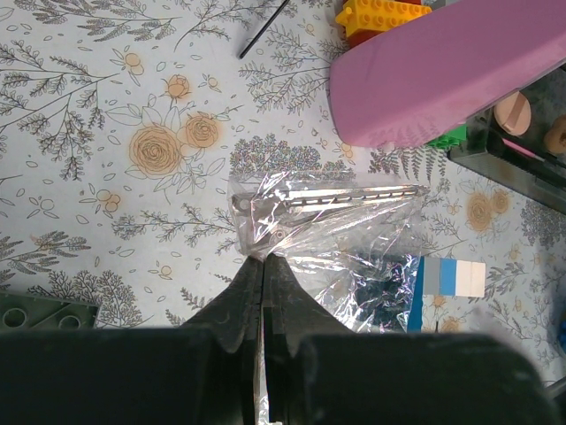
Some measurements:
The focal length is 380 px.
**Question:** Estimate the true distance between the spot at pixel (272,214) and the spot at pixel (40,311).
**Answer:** 200 mm.

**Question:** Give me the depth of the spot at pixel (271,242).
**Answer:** 142 mm.

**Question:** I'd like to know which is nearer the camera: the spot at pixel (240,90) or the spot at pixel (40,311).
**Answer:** The spot at pixel (40,311).

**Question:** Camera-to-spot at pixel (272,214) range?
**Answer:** 139 mm.

